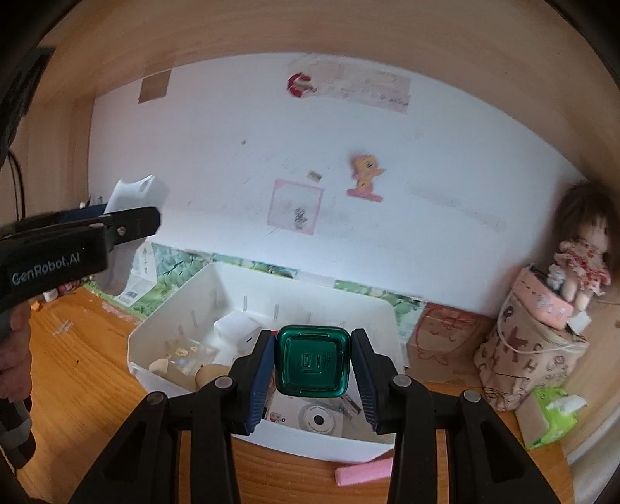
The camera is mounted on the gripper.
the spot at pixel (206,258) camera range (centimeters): 38.3
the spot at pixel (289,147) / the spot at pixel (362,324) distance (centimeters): 29.8
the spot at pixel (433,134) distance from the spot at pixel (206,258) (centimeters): 40.4
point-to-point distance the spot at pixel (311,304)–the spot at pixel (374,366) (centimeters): 30.9
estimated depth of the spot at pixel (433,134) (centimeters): 25.5
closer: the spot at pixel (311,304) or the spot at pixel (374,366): spot at pixel (374,366)
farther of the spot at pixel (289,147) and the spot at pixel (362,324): spot at pixel (362,324)
